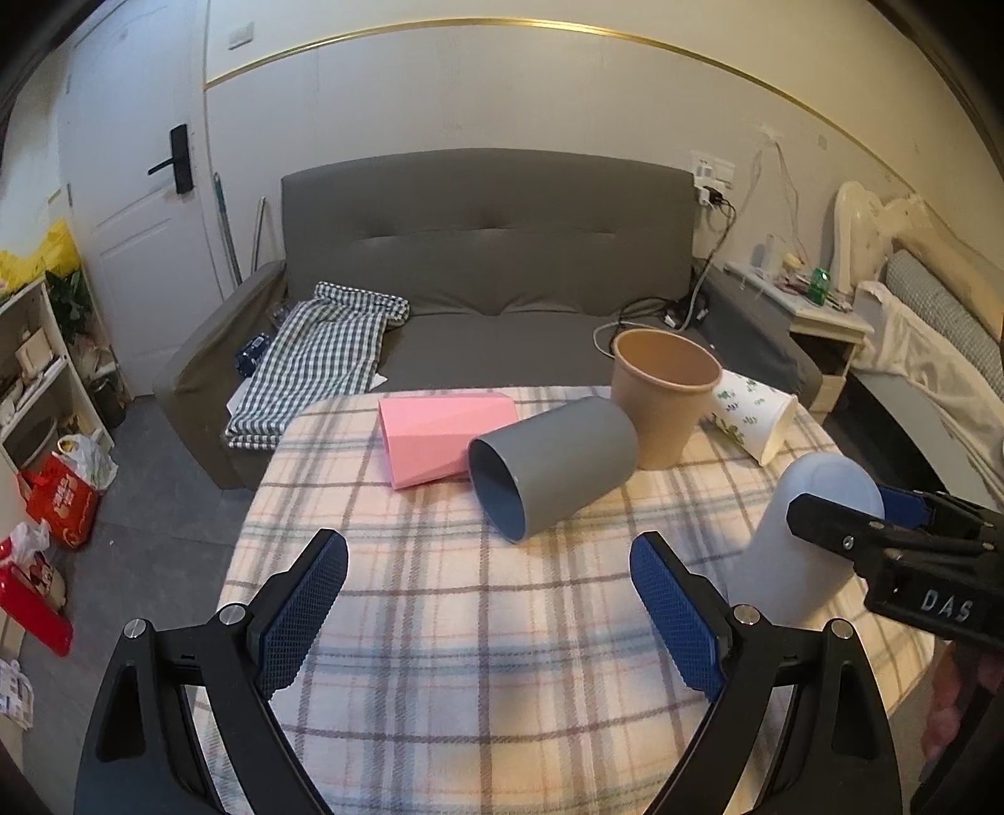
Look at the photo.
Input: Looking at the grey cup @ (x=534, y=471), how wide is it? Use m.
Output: 0.066 m or so.
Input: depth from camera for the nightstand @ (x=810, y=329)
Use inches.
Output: I'd estimate 31.8 in.
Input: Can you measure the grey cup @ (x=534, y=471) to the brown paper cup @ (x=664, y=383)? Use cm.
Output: I get 11.1 cm.
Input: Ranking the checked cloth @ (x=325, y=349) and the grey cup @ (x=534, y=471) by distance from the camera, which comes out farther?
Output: The checked cloth is deeper.
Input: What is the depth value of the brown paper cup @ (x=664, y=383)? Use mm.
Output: I'd estimate 240 mm.
